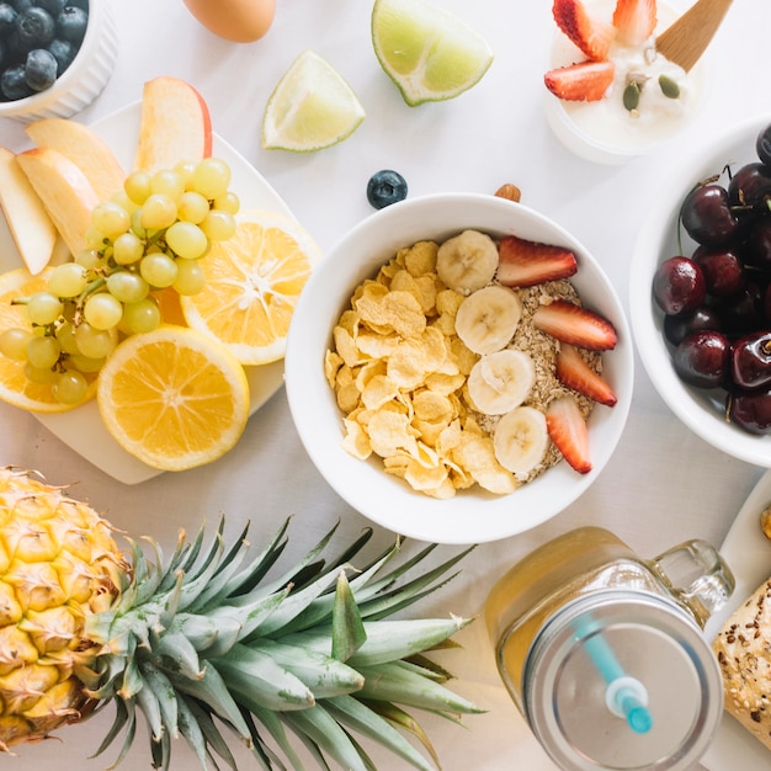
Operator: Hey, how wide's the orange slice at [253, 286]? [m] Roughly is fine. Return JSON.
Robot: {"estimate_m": 0.07}
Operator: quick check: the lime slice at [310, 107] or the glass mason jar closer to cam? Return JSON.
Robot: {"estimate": "glass mason jar"}
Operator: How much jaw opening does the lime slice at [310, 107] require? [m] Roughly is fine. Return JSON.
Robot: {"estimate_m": 0.04}
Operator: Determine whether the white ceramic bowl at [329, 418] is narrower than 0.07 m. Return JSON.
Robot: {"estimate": false}
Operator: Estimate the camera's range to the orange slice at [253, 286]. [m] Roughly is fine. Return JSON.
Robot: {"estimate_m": 0.57}
